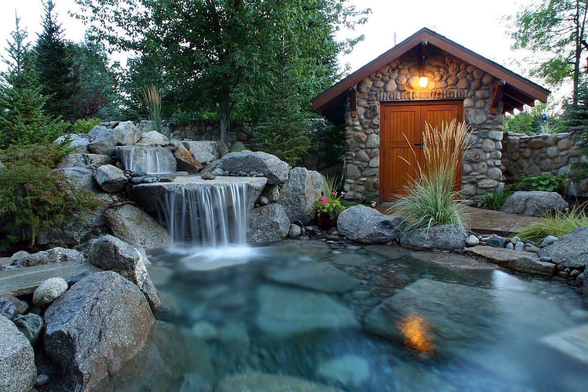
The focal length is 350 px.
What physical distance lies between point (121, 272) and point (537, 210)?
6544 mm

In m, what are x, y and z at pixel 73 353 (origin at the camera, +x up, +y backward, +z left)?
(-0.92, -2.05, 1.30)

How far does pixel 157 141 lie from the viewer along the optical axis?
7836 millimetres

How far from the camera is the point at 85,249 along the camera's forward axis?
4.19 meters

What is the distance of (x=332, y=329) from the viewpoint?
9.25 ft

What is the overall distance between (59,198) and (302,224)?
11.3 ft

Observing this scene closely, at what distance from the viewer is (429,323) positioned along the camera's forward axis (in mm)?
2824

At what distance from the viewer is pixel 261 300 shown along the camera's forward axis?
3.32 meters

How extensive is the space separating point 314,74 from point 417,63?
143 inches

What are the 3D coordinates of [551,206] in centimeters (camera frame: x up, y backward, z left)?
(-18, -614, -452)

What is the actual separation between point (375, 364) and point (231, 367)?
0.98 meters

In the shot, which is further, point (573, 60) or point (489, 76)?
point (573, 60)

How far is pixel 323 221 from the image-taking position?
230 inches

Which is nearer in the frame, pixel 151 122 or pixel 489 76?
pixel 489 76

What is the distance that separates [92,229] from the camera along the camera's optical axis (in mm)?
4523

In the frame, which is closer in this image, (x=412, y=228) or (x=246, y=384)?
(x=246, y=384)

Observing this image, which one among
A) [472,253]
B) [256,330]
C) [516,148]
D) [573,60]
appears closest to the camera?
[256,330]

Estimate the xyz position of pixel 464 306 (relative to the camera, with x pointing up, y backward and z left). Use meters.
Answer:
(-0.98, -3.11, -1.51)

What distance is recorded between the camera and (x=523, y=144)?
8570mm

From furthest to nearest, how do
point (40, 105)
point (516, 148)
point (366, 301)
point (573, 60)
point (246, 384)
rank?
point (573, 60) > point (516, 148) > point (40, 105) > point (366, 301) > point (246, 384)

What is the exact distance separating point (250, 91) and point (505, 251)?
7.09 metres

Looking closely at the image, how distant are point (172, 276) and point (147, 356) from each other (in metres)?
1.51

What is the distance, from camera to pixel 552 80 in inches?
677
